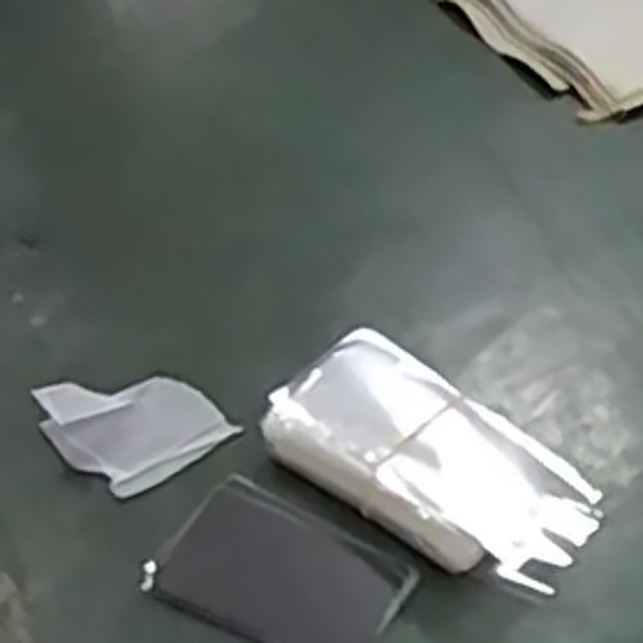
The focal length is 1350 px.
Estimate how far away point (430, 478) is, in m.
0.524
